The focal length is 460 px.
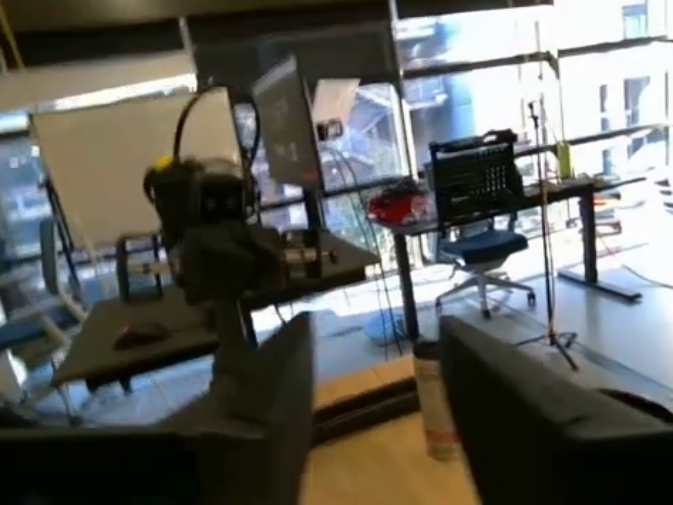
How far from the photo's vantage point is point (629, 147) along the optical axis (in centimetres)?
392.1

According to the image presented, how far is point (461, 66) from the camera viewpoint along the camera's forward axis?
140.54 inches

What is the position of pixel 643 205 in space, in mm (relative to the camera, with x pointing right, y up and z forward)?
(2714, 414, 3995)

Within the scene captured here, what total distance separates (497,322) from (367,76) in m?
2.008

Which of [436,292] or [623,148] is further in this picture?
[623,148]

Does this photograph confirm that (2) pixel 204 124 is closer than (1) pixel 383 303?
Yes

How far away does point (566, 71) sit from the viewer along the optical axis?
369.6 cm

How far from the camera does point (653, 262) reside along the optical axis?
3.265 metres

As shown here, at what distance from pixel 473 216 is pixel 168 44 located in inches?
90.52

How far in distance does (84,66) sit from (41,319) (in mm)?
1648

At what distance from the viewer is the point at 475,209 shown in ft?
7.902

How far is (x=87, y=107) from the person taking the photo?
278.5cm

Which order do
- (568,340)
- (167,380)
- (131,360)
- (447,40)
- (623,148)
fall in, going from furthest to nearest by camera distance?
(623,148)
(447,40)
(167,380)
(568,340)
(131,360)

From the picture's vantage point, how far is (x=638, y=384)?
2.024 metres

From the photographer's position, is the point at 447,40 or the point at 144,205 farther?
the point at 447,40

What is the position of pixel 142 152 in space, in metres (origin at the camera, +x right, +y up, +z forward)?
(-1.215, 0.627, 2.913)

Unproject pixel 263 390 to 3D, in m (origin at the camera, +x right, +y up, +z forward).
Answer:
(-0.011, -0.020, 0.068)

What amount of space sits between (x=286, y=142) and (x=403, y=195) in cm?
158.2

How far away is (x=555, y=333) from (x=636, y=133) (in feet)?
8.097

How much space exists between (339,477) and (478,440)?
1.994 feet

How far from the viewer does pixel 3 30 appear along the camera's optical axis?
2.813 meters

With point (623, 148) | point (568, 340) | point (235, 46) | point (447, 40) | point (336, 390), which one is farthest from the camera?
point (623, 148)

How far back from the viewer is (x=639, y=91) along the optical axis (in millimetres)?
3872
